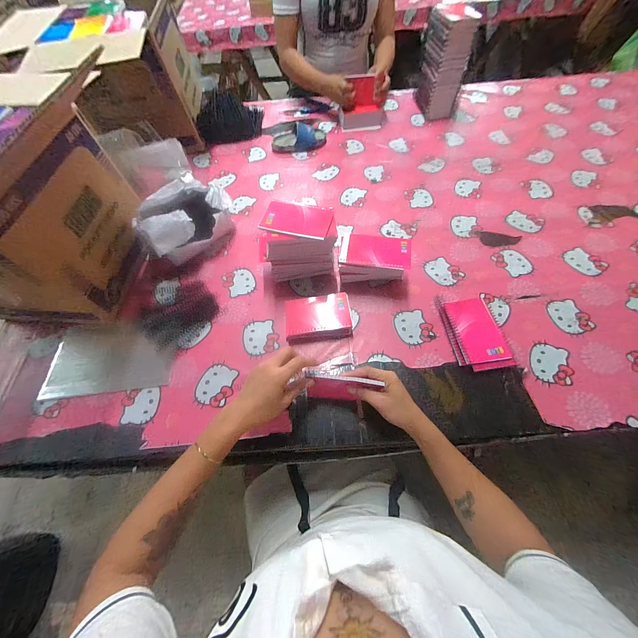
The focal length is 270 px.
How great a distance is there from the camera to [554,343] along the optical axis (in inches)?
21.47

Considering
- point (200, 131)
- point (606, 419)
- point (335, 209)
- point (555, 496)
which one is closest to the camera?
point (606, 419)

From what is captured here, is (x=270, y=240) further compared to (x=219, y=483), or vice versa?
(x=219, y=483)

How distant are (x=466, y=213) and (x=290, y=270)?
1.642 feet

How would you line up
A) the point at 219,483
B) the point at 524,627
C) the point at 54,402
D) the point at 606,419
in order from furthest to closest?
the point at 219,483 → the point at 54,402 → the point at 606,419 → the point at 524,627

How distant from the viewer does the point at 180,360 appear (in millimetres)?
564

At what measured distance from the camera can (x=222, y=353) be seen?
565 mm

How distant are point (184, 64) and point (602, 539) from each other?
2519mm

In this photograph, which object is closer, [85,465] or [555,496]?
[85,465]

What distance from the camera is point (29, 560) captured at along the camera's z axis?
1.046m

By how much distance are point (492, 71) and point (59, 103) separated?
8.721ft

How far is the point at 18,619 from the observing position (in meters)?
1.016

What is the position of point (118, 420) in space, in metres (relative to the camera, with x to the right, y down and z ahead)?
(-0.376, 0.191, 0.515)

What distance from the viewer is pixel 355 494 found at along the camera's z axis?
1.909ft

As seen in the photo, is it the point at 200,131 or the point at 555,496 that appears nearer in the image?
the point at 200,131

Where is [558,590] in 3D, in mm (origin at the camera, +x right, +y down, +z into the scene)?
(212, 241, 243)

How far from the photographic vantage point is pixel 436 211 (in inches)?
29.06

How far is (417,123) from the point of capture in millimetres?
950

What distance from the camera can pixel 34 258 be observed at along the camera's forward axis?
0.460 m

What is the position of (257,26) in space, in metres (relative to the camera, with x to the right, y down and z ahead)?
(-0.346, -1.658, 1.552)

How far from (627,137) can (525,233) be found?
583 millimetres

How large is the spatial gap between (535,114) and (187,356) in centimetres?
133.5

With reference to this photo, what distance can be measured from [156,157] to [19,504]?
178.8 cm
